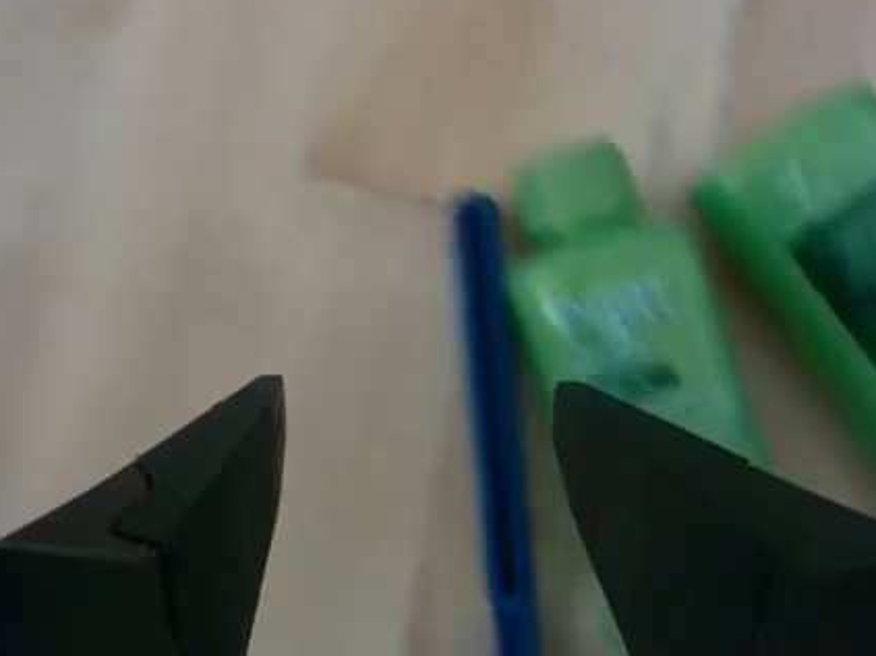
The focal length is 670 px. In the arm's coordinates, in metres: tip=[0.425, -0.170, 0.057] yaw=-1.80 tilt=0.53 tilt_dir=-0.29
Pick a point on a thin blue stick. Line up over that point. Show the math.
Thin blue stick: pixel (489, 429)
Where the gripper would land: (400, 407)
Gap right in the picture: about 0.019 m
Gap up in the picture: about -0.005 m
Picture right, in the arm's axes = (cos(yaw), sin(yaw)) = (cos(-1.80), sin(-1.80)) = (-0.227, -0.974)
Picture up, in the arm's axes = (-sin(yaw), cos(yaw)) = (0.974, -0.227)
Move = gap right * picture right + gap up * picture up = 0.019 * (-0.227, -0.974) + (-0.005) * (0.974, -0.227) = (-0.009, -0.017) m
New position = tip + move = (0.425, -0.170) + (-0.009, -0.017) = (0.416, -0.187) m
Length of the move = sqrt((-0.009)^2 + (-0.017)^2) = 0.019 m
Lined up before moving (within 0.02 m)? 0.019 < 0.02, so yes
